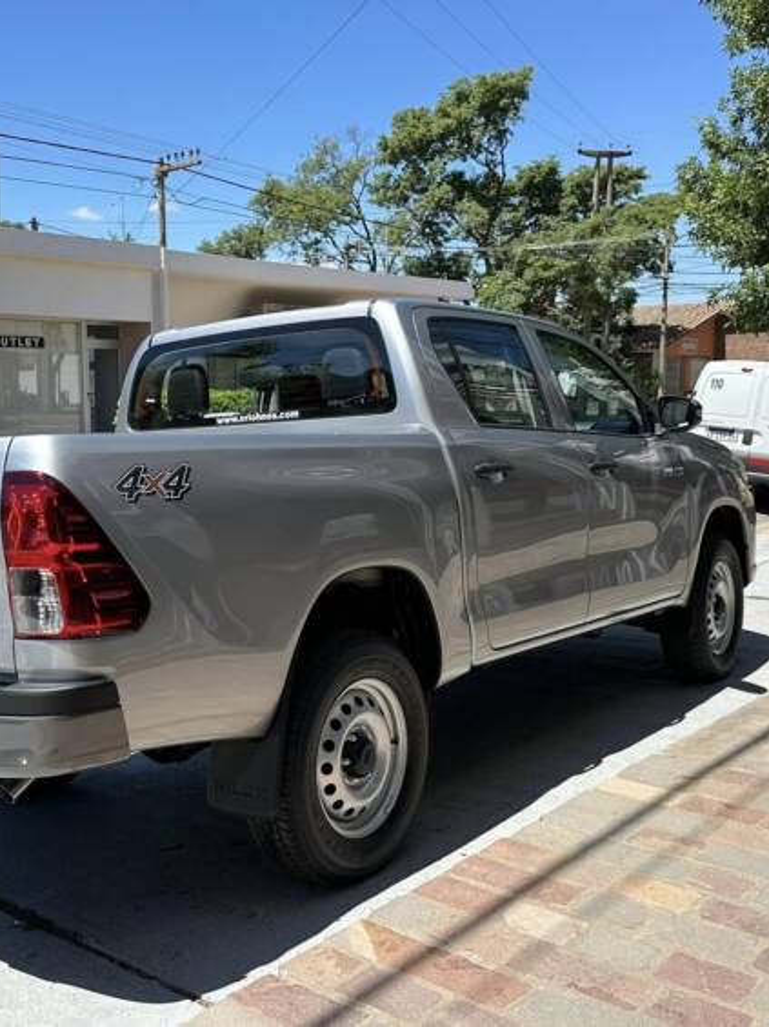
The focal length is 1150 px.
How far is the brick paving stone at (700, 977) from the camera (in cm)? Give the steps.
Edge pixels: (661, 965), (751, 990)
Real size ≈ 25.5 cm
Size in pixels = √((751 − 661)² + (990 − 965)²) = 93 px
Distance from the camera = focal length × real size ÷ size in pixels = 1150 × 25.5 ÷ 93 = 315.3 cm
